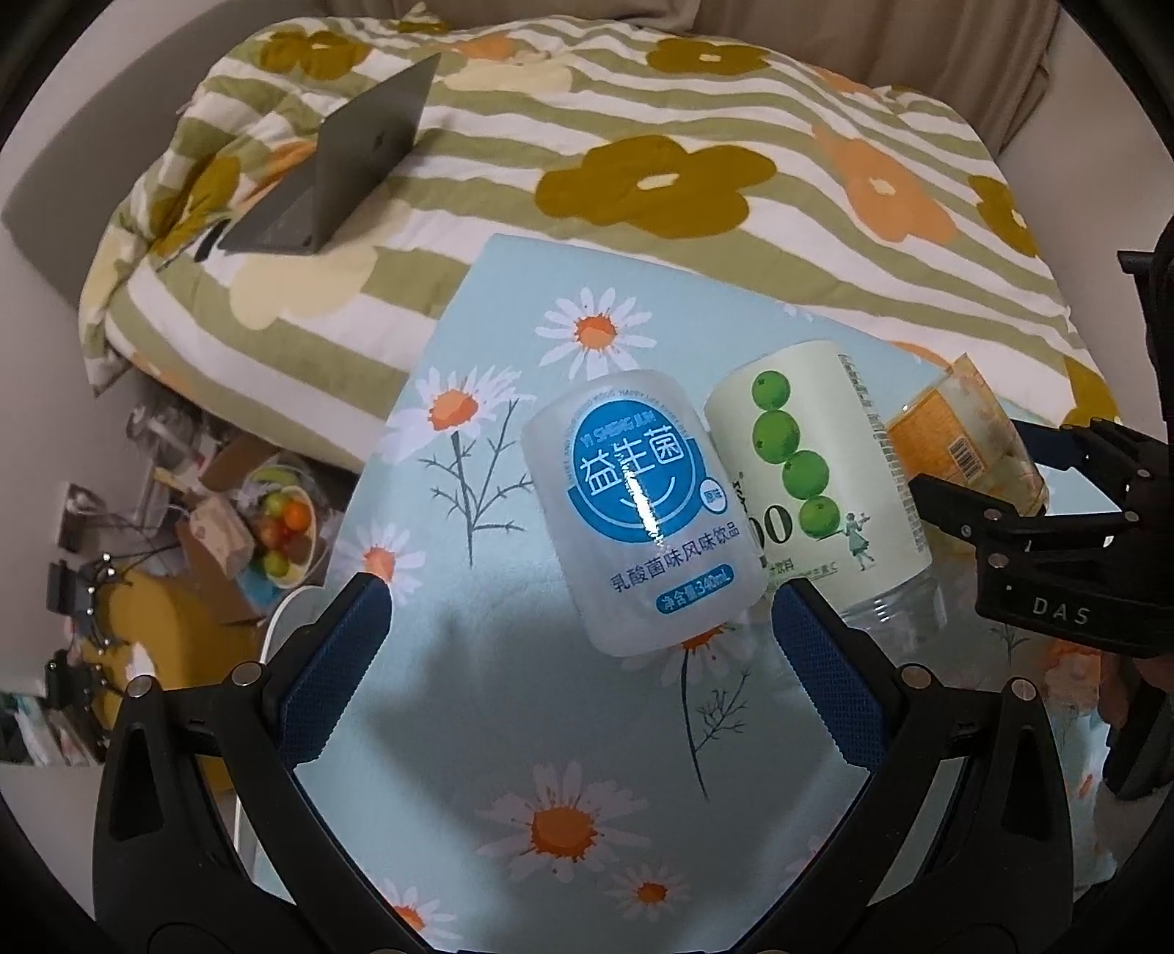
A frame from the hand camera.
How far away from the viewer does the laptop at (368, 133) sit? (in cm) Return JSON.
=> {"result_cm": 42}
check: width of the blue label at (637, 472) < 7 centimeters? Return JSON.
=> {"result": true}
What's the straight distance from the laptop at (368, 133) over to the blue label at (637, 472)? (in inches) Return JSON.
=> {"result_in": 23}
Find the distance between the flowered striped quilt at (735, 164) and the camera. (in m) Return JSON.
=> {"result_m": 0.49}
